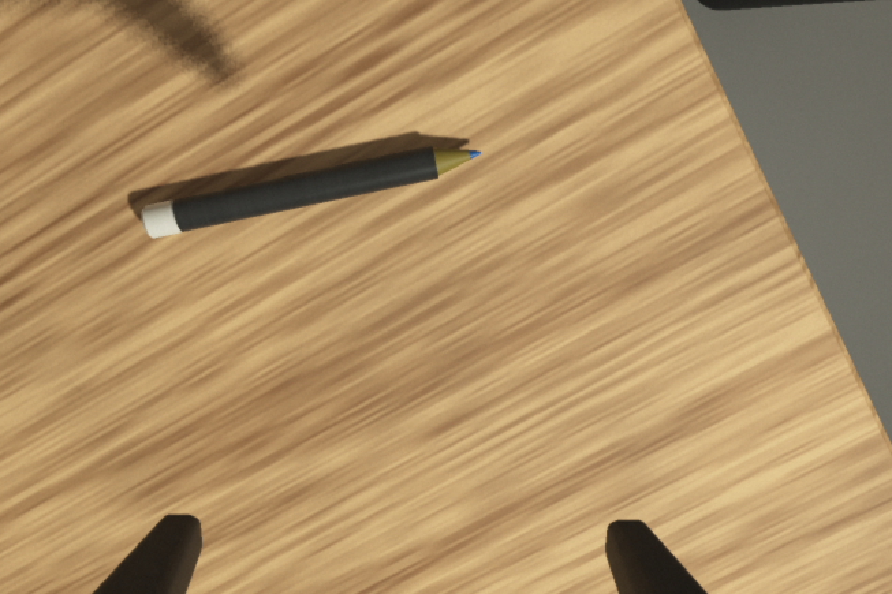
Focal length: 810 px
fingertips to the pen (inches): left: 1.1, up: 1.1, forward: 4.0
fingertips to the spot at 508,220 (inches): right: 1.1, up: 0.7, forward: 4.4
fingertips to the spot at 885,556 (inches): right: 5.9, down: 3.5, forward: 4.3
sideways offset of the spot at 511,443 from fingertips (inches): right: 1.2
